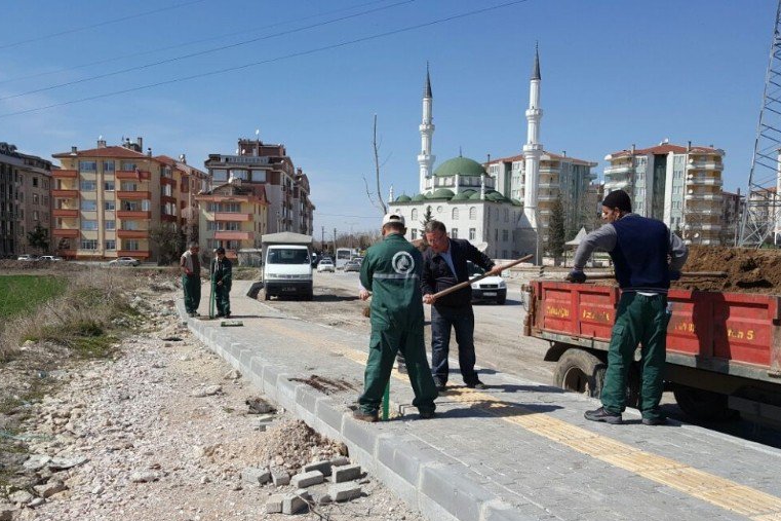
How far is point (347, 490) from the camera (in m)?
5.105
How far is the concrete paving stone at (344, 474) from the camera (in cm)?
546.1
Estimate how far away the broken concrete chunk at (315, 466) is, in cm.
559.4
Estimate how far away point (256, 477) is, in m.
5.672
